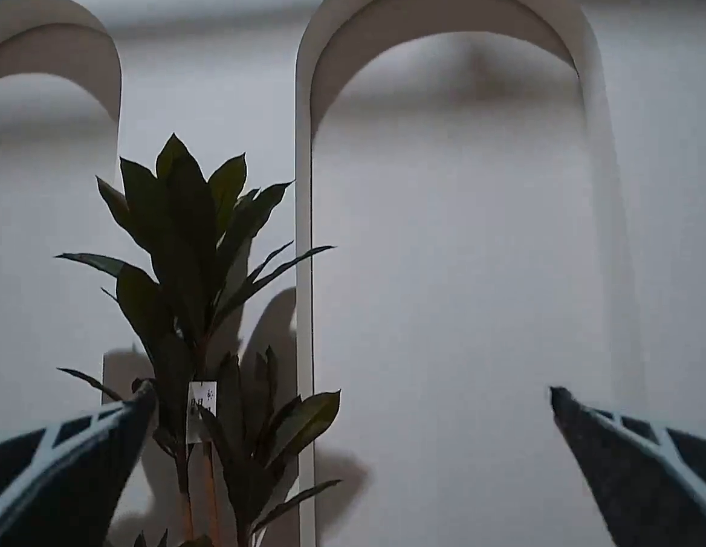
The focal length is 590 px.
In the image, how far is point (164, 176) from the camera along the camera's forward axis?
3.736 ft

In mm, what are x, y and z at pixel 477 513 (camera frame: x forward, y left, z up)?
(1481, -316, -614)

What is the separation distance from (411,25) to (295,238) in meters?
0.785

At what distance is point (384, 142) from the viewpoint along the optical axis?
5.472 ft

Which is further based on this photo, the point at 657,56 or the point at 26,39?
the point at 26,39

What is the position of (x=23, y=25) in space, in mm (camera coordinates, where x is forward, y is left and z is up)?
(1810, 1095, 813)

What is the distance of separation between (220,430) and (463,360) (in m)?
0.655

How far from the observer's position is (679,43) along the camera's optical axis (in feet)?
4.664

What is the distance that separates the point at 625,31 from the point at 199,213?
1176 mm

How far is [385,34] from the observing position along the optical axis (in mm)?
1720

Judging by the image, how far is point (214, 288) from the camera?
1.267 meters

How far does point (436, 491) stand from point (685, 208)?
3.086 ft

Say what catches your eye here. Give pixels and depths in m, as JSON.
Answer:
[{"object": "plant", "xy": [191, 313], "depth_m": 1.236}]

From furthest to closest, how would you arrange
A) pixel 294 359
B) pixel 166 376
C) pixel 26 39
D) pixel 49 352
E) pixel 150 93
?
pixel 26 39
pixel 49 352
pixel 150 93
pixel 294 359
pixel 166 376

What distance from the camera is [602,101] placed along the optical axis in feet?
4.789

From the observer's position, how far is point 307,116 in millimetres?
1649

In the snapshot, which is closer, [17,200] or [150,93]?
[150,93]

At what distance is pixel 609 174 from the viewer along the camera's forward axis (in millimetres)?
1447
